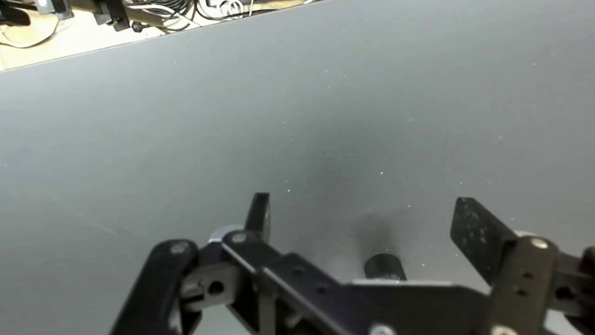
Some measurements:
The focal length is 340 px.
| d_depth(the spot at x=262, y=178, the spot at x=511, y=278) | 35 centimeters. |
| range to the spot at x=46, y=240 | 50 centimeters. |
| the spot at x=413, y=71 to the spot at x=262, y=178 dist | 22 centimeters. |
| foreground pick, the spot at x=290, y=312 vs the spot at x=413, y=71 | The spot at x=290, y=312. |
| camera depth of the spot at x=347, y=291 | 8 centimeters. |
| the spot at x=569, y=283 distance from viewpoint | 11 centimeters. |
